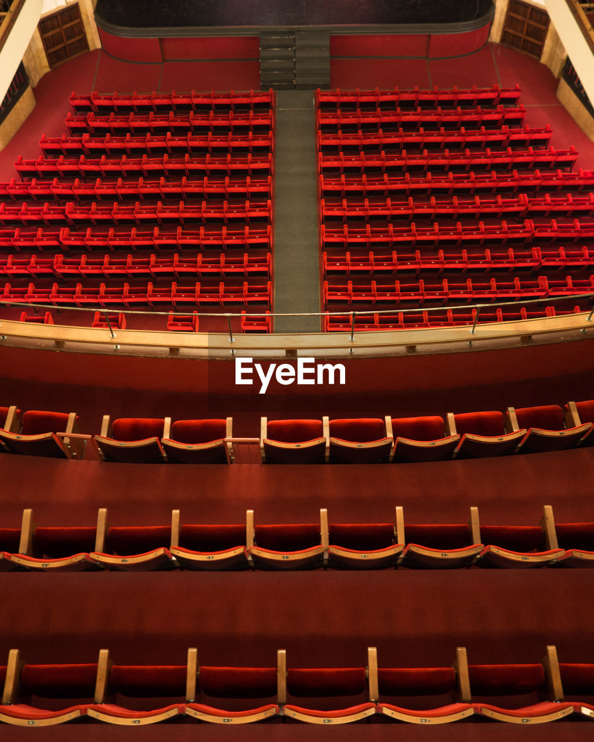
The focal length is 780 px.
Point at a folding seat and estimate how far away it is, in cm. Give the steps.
Location: (518, 691)
Opposite edges: (469, 685), (572, 704)
Size in pixels = sqrt((572 - 469)**2 + (704 - 685)**2) = 105 px
Physical size ~ 62.3 cm
Depth = focal length * physical size / size in pixels = 780 * 62.3 / 105 = 462.8 cm
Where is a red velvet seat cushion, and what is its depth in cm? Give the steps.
Location: (238, 682)
Opposite edges: (198, 680), (275, 683)
Size in pixels = sqrt((275 - 198)**2 + (683 - 680)**2) = 77 px
Physical size ~ 46.3 cm
Depth = focal length * physical size / size in pixels = 780 * 46.3 / 77 = 469.0 cm
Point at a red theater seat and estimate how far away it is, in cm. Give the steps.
Location: (421, 691)
Opposite edges: (369, 684), (471, 704)
Size in pixels = sqrt((471 - 369)**2 + (704 - 684)**2) = 104 px
Physical size ~ 62.0 cm
Depth = focal length * physical size / size in pixels = 780 * 62.0 / 104 = 465.0 cm
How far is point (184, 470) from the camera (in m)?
5.823
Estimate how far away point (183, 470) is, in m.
5.827
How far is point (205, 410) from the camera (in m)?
6.560
